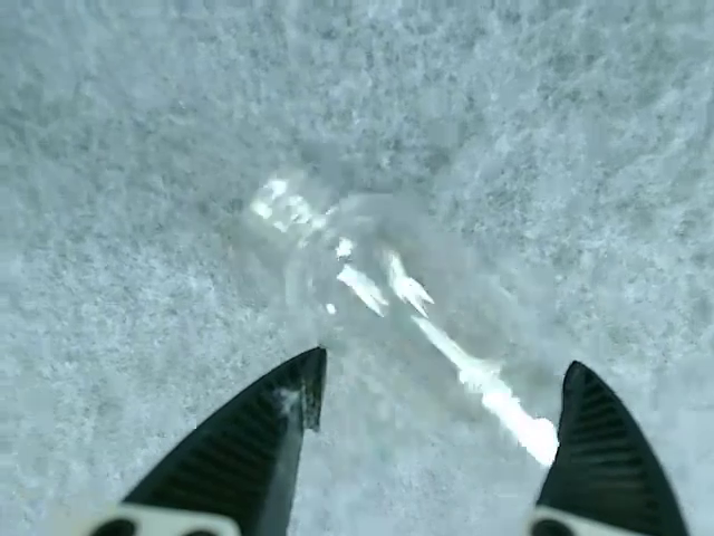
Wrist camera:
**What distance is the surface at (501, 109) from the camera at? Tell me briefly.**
0.123 m from the camera.

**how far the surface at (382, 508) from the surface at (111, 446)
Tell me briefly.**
I get 0.096 m.

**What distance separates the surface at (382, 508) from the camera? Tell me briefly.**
It's 0.181 m away.

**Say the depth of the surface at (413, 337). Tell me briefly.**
The camera is 0.151 m from the surface at (413, 337).

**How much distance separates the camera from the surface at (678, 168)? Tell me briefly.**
Looks like 0.128 m.

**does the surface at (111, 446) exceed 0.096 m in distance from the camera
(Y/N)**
Y

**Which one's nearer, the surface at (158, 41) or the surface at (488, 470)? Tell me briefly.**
The surface at (158, 41), it seems.

